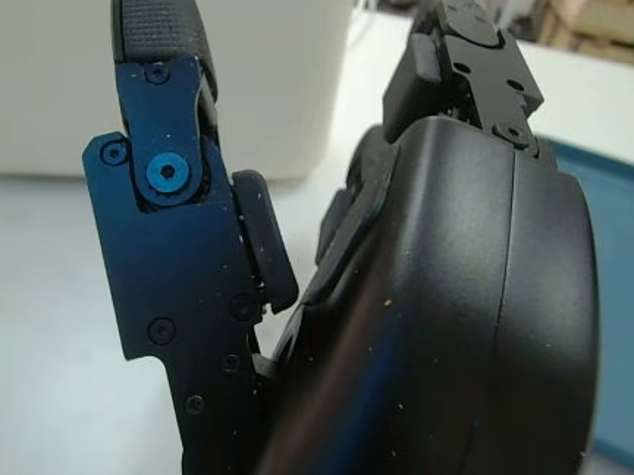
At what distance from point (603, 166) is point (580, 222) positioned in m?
0.32

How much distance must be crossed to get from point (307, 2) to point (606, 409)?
235 mm

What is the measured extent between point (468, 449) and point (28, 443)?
0.18 m

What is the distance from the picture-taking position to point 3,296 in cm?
21.1

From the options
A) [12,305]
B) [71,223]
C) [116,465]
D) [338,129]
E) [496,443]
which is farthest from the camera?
[338,129]

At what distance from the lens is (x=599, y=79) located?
1.507 ft

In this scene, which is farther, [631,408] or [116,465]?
[631,408]

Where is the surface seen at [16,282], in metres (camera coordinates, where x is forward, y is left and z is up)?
(0.217, 0.154, -0.023)

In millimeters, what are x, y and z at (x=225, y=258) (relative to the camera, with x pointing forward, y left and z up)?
(70, 15, -3)

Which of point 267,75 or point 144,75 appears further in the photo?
point 267,75

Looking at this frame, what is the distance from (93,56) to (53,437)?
0.18 meters

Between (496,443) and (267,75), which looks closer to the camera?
(496,443)

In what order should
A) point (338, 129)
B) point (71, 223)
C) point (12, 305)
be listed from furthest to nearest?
1. point (338, 129)
2. point (71, 223)
3. point (12, 305)

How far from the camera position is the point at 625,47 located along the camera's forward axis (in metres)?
1.69

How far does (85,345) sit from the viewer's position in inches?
7.88

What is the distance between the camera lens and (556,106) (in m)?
0.41

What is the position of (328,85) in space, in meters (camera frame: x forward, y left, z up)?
(0.245, -0.006, 0.085)

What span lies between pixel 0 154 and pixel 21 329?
0.11 meters

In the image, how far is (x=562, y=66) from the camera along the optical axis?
18.81 inches

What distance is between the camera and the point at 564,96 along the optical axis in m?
0.42

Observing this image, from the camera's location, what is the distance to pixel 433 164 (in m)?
0.07

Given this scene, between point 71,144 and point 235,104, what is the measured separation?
0.332 ft

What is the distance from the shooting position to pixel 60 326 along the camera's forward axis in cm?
20.5
